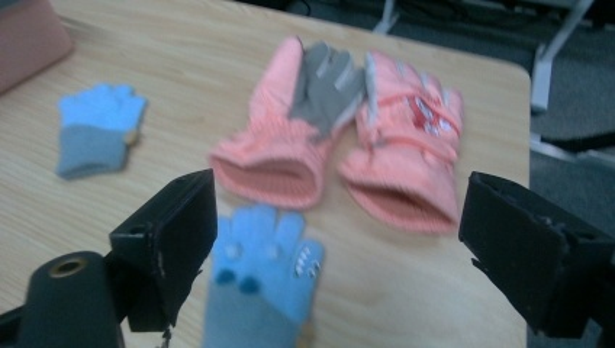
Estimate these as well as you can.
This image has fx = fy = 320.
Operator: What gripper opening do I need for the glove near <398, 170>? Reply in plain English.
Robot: That'd be about 83 millimeters.
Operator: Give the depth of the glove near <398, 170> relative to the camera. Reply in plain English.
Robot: Approximately 227 millimeters.
